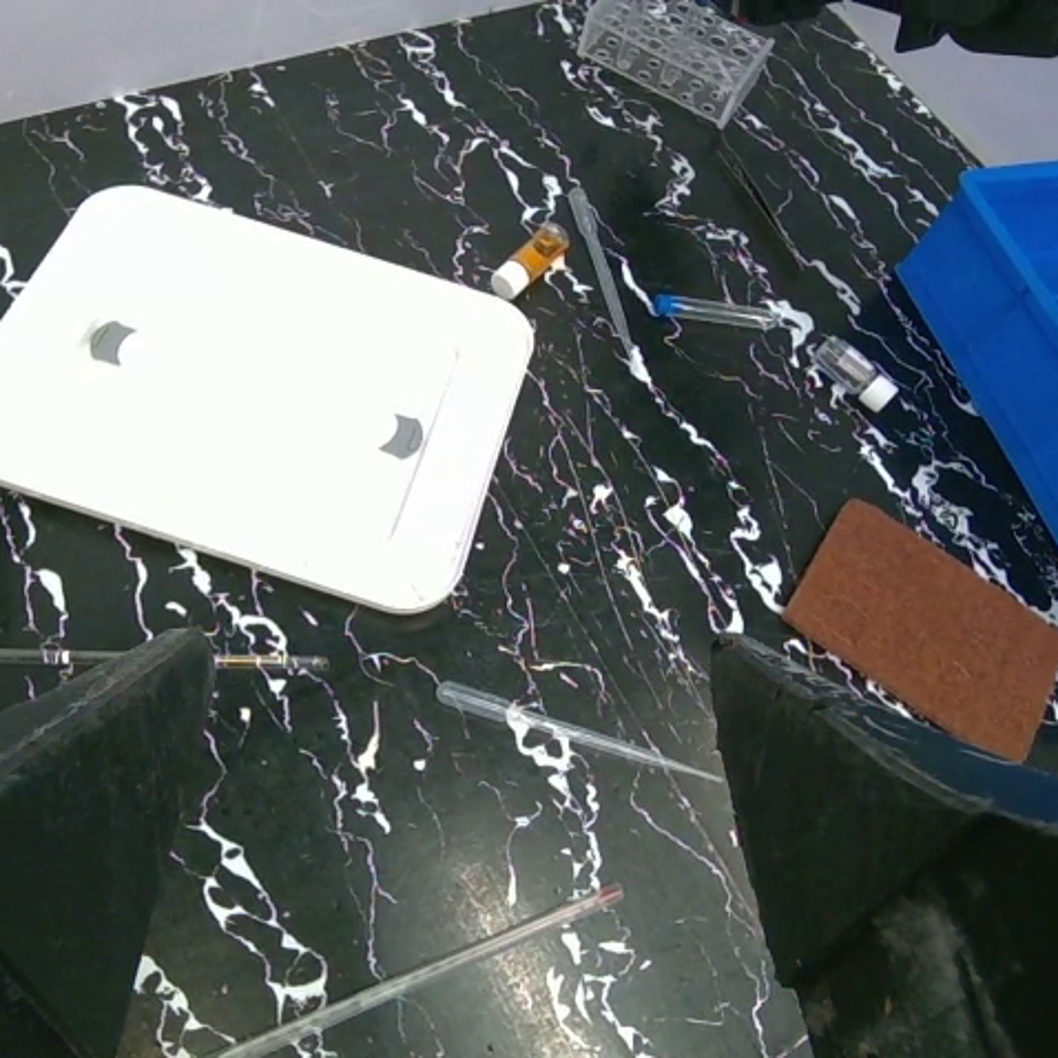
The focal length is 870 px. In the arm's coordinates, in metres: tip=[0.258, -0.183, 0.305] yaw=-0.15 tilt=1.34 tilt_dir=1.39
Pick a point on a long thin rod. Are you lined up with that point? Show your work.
Long thin rod: pixel (419, 974)
Spot straight below the gripper: (376, 859)
Error right in the picture ≈ 0.023 m
Error up in the picture ≈ -0.049 m
Picture right, in the arm's axes = (cos(yaw), sin(yaw)) = (cos(-0.15), sin(-0.15)) = (0.989, -0.149)
Picture up, in the arm's axes = (-sin(yaw), cos(yaw)) = (0.149, 0.989)
Move = error right * picture right + error up * picture up = 0.023 * (0.989, -0.149) + (-0.049) * (0.149, 0.989) = (0.015, -0.052) m
Target = tip + move = (0.258, -0.183) + (0.015, -0.052) = (0.273, -0.235) m
Length of the move = sqrt(0.015^2 + (-0.052)^2) = 0.054 m
Lined up (within 0.02 m)? 0.054 >= 0.02, so no
